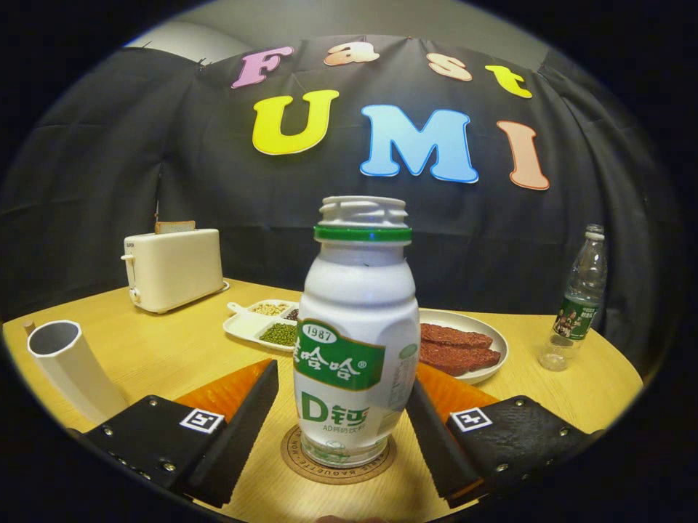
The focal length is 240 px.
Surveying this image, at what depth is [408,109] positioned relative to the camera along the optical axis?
1.918 ft

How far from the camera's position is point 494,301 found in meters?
0.606

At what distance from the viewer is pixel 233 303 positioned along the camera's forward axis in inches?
15.46

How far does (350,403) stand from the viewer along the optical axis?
79 mm

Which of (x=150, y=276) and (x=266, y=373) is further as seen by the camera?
(x=150, y=276)

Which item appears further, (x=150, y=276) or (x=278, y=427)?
(x=150, y=276)

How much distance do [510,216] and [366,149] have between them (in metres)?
0.477

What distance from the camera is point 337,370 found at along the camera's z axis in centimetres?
7.8

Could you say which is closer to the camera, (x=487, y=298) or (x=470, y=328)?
(x=470, y=328)

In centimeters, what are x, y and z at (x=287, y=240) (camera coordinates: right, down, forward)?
(-18.5, -7.5, 70.2)

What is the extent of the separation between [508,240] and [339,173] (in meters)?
0.538

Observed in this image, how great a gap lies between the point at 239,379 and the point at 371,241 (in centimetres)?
10.5

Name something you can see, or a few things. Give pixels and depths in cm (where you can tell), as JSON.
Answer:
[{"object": "light wooden round table", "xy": [174, 349], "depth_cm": 24.0}, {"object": "round cork coaster", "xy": [304, 462]}, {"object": "white plastic juice bottle", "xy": [357, 341], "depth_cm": 7.6}]

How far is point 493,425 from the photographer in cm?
5.5

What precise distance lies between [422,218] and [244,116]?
793 mm

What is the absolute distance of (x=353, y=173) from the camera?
2.107 feet

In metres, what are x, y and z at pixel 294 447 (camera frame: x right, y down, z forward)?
(-0.036, 0.147, 0.113)

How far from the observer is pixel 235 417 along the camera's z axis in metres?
0.069
